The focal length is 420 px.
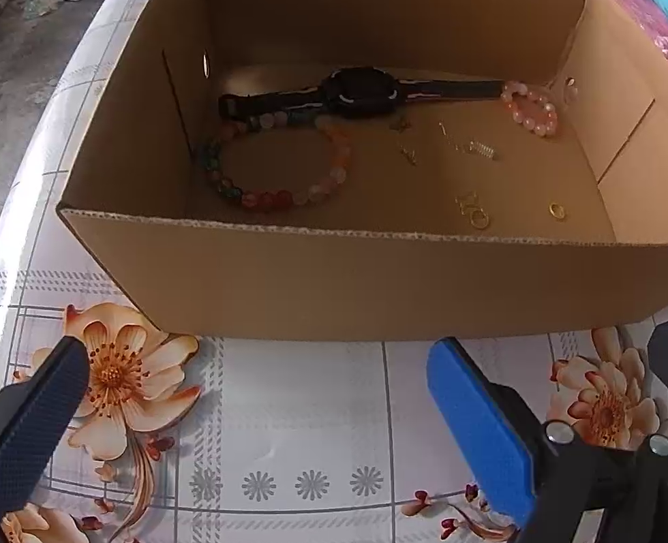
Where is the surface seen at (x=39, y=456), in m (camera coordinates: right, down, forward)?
(-0.060, 0.042, 0.067)

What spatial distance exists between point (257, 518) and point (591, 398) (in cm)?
18.7

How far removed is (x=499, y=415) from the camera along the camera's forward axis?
0.269 ft

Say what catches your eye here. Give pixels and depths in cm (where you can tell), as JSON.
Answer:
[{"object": "small pink bead bracelet", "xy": [529, 109]}, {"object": "open cardboard box", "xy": [390, 288], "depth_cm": 13.7}, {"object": "black watch", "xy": [356, 94], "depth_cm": 25.7}]

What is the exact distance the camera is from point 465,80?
0.953 ft

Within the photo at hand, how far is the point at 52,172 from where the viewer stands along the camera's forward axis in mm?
226

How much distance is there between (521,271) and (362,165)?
14.5cm

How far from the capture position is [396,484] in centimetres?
17.7

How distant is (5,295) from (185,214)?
0.120m

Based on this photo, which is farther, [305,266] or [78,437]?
[78,437]

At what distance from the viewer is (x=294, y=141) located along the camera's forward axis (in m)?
0.251

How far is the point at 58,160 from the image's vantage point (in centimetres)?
23.0

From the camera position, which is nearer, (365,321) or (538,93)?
(365,321)

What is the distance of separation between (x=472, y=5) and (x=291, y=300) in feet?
0.808

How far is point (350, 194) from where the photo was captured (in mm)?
238

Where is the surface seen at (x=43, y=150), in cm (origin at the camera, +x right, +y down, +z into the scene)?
(-20.2, -8.3, 23.4)

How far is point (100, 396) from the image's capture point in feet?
0.576

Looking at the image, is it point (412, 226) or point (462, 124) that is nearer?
point (412, 226)
